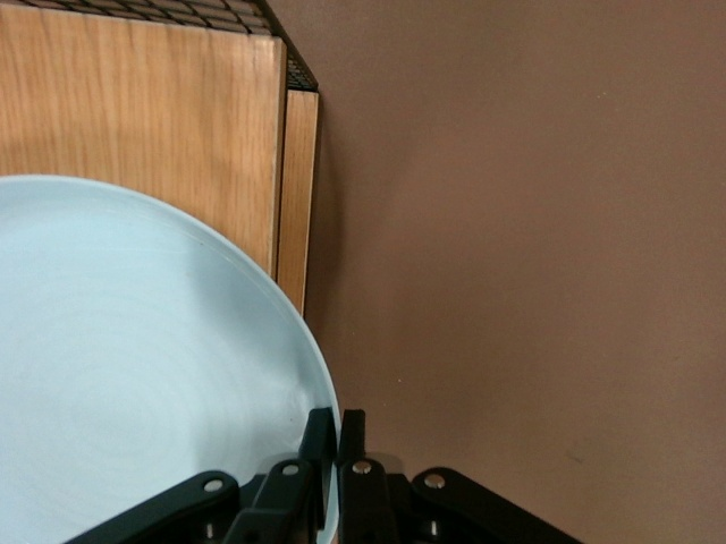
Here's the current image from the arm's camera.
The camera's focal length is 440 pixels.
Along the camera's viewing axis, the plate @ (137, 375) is 0.16m out.
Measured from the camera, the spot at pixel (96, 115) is 0.14m away.
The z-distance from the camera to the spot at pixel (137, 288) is 0.15m.
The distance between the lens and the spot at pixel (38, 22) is 0.13m.
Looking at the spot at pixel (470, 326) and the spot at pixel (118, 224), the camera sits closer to the spot at pixel (118, 224).
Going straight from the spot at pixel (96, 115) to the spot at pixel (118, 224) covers 0.04m.
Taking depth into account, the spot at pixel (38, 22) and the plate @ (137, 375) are 0.12m apart.
